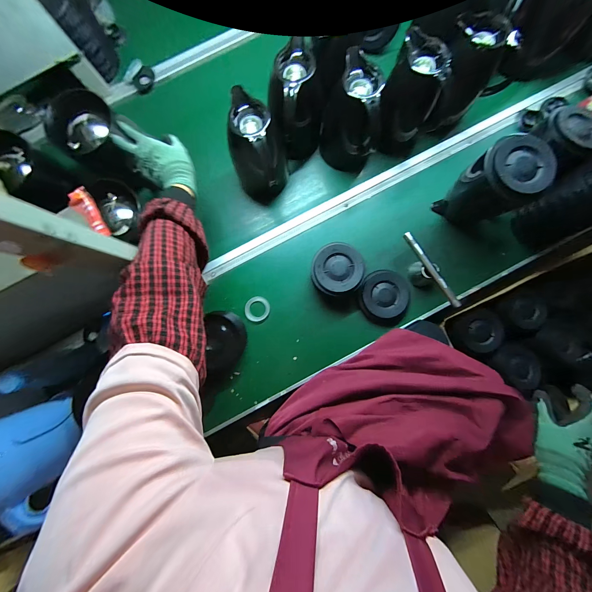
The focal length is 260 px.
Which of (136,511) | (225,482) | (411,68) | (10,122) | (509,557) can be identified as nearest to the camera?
(136,511)

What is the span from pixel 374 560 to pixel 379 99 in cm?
62.5

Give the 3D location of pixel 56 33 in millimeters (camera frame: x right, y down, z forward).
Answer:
(-472, -518, 505)

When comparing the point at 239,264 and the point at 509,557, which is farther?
the point at 239,264

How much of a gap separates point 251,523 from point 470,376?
49.5 cm

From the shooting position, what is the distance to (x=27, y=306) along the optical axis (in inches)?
16.40

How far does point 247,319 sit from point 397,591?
50.1 cm

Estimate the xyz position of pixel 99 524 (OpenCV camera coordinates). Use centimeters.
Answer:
(-11.5, 13.3, 15.0)

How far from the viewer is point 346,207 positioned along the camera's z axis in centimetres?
63.7

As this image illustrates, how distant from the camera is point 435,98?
517 mm

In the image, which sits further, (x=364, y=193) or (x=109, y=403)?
(x=364, y=193)

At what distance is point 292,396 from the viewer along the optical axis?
1.892 ft

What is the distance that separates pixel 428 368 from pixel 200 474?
0.47 m

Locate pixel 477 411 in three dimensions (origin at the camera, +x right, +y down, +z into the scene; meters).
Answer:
(0.344, 0.218, 0.484)

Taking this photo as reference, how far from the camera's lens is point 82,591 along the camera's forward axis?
130 millimetres

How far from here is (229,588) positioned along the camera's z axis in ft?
0.50

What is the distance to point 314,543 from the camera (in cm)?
19.4

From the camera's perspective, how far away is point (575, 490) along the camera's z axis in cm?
34.4

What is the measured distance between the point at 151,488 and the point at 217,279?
49.3 centimetres

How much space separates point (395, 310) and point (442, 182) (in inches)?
13.57

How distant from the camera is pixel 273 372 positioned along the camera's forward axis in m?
0.62

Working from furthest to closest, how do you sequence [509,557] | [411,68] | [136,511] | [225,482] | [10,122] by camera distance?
[10,122]
[411,68]
[509,557]
[225,482]
[136,511]
